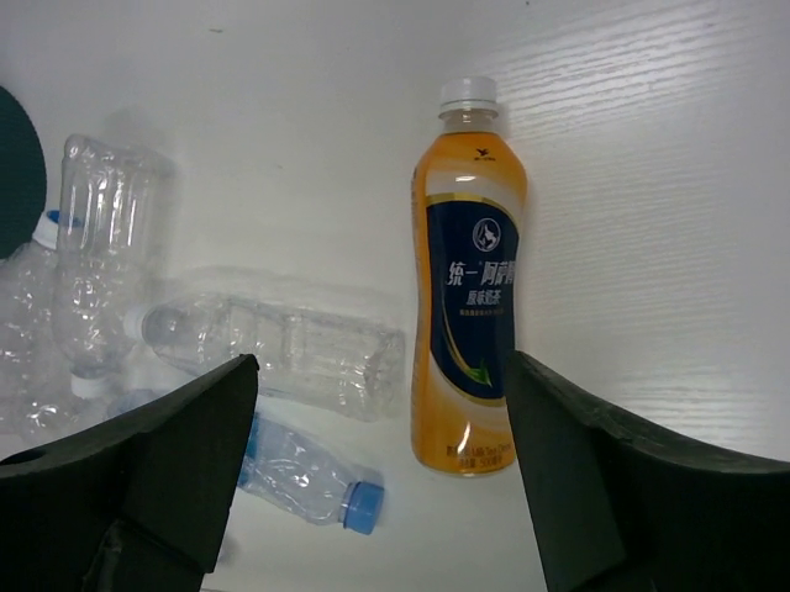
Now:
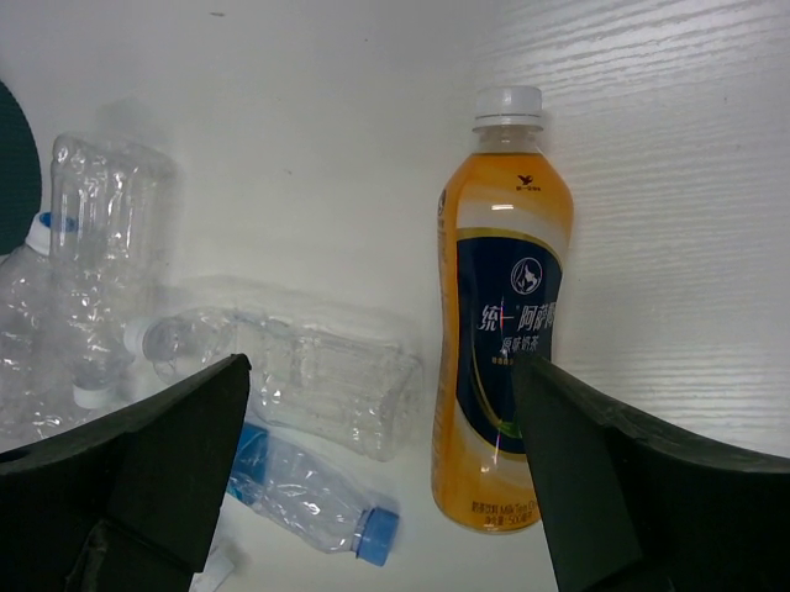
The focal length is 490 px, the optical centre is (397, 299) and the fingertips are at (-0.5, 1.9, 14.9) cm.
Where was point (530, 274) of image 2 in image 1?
[489, 233]
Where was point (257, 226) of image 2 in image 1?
[250, 217]
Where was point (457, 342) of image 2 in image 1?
[429, 299]
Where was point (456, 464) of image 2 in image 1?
[431, 413]
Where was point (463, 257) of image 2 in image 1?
[432, 220]
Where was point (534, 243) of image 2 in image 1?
[492, 206]
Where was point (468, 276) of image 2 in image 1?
[437, 237]
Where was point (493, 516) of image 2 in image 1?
[465, 458]
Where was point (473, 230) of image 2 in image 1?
[440, 195]
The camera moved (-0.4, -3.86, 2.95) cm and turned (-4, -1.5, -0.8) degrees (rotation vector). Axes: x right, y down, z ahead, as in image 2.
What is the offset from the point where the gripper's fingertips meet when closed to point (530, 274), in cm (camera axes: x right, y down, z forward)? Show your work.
Match in image 1: (489, 233)
Lens distortion: small
Without the rotation = (489, 233) rotated by (4, 1.5, 0.8) degrees = (505, 199)
Disparity in y = 199 - 274 = -75 px
Pixels from centre = 199 - 299 = -100 px
Depth = (focal length * move down - pixels from centre * move ahead) / disparity = (490 * (-3.86) - (-100) * 2.95) / (-75) = (-1891.4 - (-295)) / (-75) = -1596.4 / (-75) = 21.3 cm
Right of the camera = (x - centre x) * depth / focal length = (530 - 397) * 21.3 / 490 = 5.8 cm
Down from the camera = (y - centre y) * depth / focal length = (274 - 299) * 21.3 / 490 = -1.1 cm
Offset = (right, down, depth) - fingertips = (5.8, -1.1, 21.3) - (-0.5, 1.9, 14.9) = (6.3, -3.0, 6.4) cm
Is that point where the fingertips would close? no
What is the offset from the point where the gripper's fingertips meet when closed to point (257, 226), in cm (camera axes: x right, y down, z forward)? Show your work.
Match in image 1: (250, 217)
Lens distortion: small
Without the rotation = (250, 217) rotated by (4, 1.5, 0.8) degrees = (263, 180)
Disparity in y = 180 - 226 = -46 px
Pixels from centre = 180 - 299 = -119 px
Depth = (focal length * move down - pixels from centre * move ahead) / disparity = (490 * (-3.86) - (-119) * 2.95) / (-46) = (-1891.4 - (-351.05)) / (-46) = -1540.35 / (-46) = 33.5 cm
Right of the camera = (x - centre x) * depth / focal length = (257 - 397) * 33.5 / 490 = -9.6 cm
Down from the camera = (y - centre y) * depth / focal length = (226 - 299) * 33.5 / 490 = -5.0 cm
Offset = (right, down, depth) - fingertips = (-9.6, -5.0, 33.5) - (-0.5, 1.9, 14.9) = (-9.1, -6.9, 18.6) cm
Is that point where the fingertips would close? no
